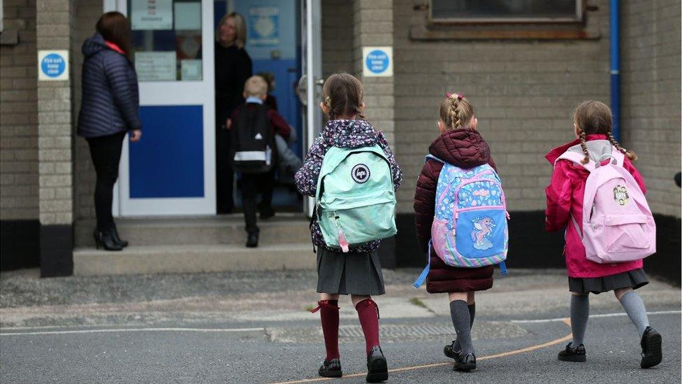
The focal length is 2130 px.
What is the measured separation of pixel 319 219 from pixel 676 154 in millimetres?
8654

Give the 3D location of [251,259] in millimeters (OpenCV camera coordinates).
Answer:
(-822, 619, 19687)

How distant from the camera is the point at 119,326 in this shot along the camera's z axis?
51.9 feet

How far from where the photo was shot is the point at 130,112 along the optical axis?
19.0 meters

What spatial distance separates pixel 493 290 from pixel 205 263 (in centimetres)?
265

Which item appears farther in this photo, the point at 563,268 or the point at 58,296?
the point at 563,268

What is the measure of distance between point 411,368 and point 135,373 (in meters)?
1.59

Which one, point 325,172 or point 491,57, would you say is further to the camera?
point 491,57

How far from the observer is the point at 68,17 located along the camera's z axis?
19.2 m

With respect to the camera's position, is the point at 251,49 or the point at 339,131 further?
the point at 251,49

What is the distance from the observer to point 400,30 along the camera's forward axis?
68.8 ft

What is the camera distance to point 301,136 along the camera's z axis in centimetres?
2425

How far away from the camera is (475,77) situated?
21.2 m

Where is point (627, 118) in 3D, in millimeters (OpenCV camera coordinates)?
(2872, -735, 21375)

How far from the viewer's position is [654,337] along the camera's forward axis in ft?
38.5

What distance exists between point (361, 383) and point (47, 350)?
3.15m

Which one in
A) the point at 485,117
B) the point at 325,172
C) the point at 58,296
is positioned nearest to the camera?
the point at 325,172

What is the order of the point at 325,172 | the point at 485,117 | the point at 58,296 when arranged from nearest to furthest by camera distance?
the point at 325,172, the point at 58,296, the point at 485,117

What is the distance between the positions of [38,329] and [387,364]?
14.1 ft

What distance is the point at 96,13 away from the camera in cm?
2070

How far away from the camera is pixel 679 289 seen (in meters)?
19.0

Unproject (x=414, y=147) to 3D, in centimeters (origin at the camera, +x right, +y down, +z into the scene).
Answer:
(73, -44, 2120)

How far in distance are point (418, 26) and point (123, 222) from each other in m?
3.46
